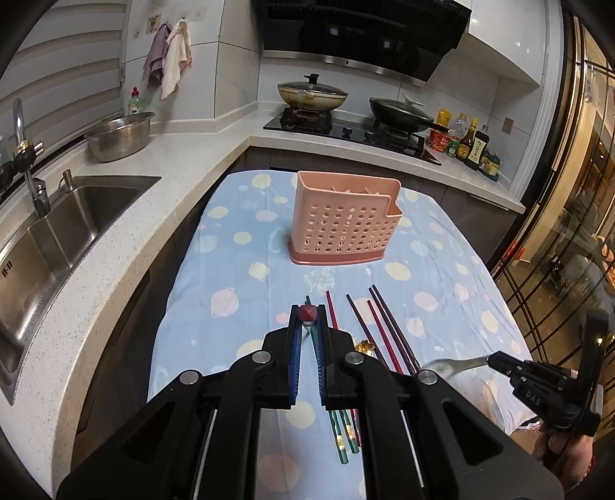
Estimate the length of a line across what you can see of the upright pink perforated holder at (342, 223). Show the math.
Actual size ≈ 16.1 cm
Edges: (342, 264), (350, 174)
Size in pixels = √((350 − 342)² + (264 − 174)²) = 90 px
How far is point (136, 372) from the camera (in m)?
0.275
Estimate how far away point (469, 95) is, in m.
0.969
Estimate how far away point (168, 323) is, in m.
0.284
